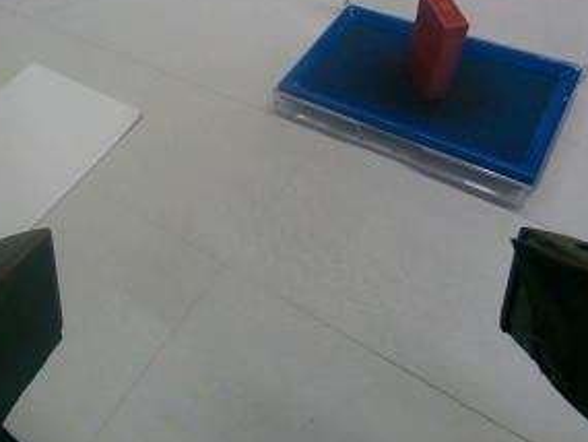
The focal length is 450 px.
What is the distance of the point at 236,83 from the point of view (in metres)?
0.274

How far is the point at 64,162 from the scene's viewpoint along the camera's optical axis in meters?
0.243

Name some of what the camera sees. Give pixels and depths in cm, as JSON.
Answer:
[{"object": "red block", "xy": [436, 40], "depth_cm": 21.5}]

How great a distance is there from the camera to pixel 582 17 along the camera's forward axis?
296mm

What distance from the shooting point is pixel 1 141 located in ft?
0.831

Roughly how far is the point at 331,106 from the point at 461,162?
0.228 feet

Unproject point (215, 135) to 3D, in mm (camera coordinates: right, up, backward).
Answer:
(-45, 49, -251)

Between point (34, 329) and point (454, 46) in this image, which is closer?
point (34, 329)

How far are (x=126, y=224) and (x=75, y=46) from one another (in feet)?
0.539

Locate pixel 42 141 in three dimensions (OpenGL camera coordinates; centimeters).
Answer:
(-15.1, 4.8, -25.2)

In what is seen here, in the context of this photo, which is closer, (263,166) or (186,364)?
(186,364)

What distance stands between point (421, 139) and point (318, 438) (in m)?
0.143

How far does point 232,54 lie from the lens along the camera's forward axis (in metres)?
0.288

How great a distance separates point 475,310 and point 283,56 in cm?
18.6

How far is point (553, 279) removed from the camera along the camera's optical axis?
8.3 cm

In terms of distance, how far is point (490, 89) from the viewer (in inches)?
9.60

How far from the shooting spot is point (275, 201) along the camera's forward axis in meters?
0.227

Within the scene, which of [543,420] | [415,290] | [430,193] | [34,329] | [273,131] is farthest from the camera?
[273,131]
